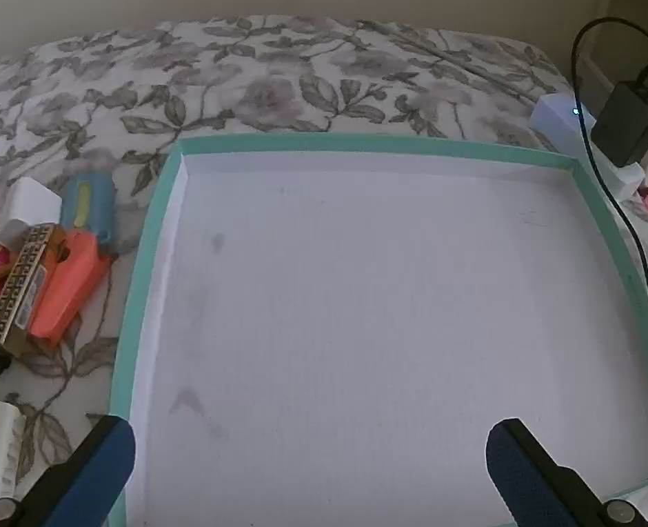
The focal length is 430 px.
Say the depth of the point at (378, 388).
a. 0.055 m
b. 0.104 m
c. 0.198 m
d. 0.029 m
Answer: c
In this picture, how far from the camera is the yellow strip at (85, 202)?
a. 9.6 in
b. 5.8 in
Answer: a
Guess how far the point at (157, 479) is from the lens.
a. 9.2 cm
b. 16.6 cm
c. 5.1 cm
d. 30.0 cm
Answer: b
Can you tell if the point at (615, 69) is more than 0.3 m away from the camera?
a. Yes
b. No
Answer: a
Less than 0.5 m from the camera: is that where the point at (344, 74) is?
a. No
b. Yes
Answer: b
